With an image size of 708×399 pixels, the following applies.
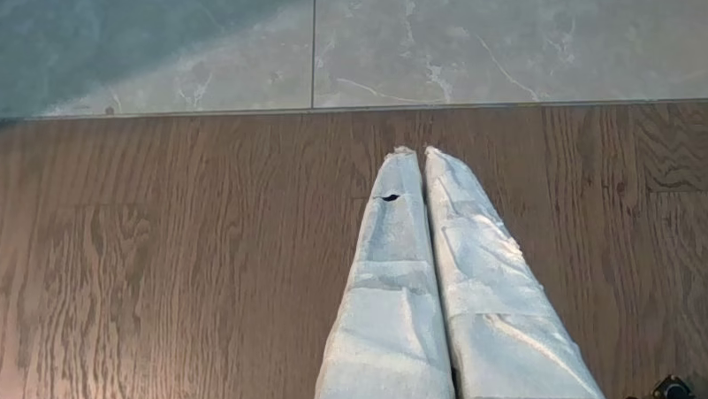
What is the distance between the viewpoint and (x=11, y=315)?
0.712 meters

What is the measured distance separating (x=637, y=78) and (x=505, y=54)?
187 millimetres

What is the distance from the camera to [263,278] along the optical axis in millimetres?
717

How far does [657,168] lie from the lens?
2.442 ft

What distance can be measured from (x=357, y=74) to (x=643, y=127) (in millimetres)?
397

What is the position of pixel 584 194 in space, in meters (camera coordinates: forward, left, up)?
(0.738, -0.298, 0.007)

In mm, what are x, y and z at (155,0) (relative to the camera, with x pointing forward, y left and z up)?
(875, 302, 301)

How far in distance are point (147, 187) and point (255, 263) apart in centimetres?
18.2

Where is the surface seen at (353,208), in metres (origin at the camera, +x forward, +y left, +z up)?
(0.739, 0.002, -0.011)

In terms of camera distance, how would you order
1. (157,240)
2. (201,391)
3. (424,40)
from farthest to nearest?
(424,40), (157,240), (201,391)

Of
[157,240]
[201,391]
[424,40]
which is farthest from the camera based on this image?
[424,40]

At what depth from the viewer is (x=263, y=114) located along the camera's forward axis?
2.618 ft

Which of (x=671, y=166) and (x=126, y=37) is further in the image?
(x=126, y=37)

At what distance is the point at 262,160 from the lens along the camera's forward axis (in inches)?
30.42

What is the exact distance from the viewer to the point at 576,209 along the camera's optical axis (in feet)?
2.398

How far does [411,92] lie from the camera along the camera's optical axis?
2.629 feet

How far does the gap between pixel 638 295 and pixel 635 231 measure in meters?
0.082

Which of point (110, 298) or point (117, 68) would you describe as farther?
point (117, 68)

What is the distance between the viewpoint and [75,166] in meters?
0.779

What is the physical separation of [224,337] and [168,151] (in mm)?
265

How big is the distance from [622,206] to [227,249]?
50.8 cm

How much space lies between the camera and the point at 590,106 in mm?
780

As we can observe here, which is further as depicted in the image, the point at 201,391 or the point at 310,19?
the point at 310,19
